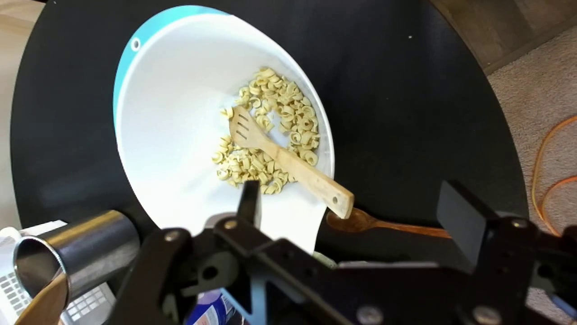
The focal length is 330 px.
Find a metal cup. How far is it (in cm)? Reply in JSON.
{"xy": [91, 247], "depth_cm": 59.5}
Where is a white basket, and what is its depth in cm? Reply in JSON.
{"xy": [89, 309], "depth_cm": 68.7}
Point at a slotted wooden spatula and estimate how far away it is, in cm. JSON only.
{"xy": [249, 136], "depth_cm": 49.6}
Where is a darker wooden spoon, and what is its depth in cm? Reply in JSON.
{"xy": [361, 221], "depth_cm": 48.3}
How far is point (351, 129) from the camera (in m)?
0.477
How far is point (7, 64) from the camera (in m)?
1.081
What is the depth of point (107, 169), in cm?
68.8
